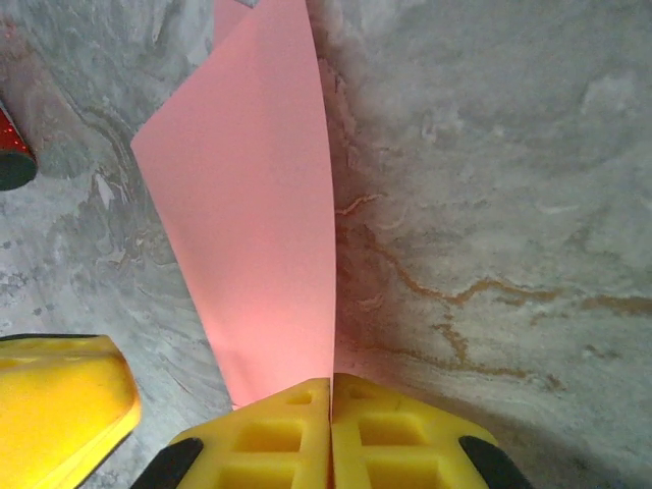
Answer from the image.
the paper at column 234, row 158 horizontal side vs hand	left
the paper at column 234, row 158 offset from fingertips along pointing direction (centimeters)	4
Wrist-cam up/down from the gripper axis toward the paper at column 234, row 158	up
